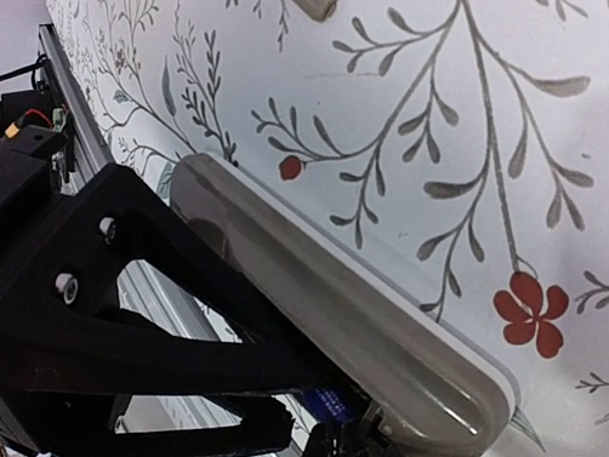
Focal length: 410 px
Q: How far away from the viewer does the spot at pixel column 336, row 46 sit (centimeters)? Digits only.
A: 9.8
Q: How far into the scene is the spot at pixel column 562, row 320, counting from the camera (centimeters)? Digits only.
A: 7.0
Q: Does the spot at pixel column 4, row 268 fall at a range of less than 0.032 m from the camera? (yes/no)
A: no
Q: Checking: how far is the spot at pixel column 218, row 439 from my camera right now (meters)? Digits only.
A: 0.119
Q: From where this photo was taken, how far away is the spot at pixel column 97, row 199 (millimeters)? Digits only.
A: 96
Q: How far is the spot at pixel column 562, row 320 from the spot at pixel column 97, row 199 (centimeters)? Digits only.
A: 11.0
